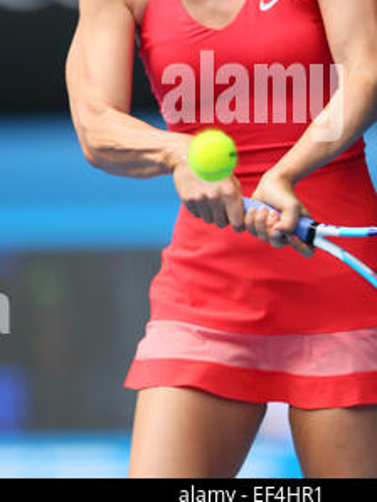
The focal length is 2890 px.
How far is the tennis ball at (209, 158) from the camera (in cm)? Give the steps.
Edge pixels: (212, 129), (212, 182)
Physical size ≈ 8.8 cm
Size in the image = 182 - 129 = 53 px
Distance from the camera = focal length * physical size / size in the image = 2890 * 8.8 / 53 = 479.8 cm
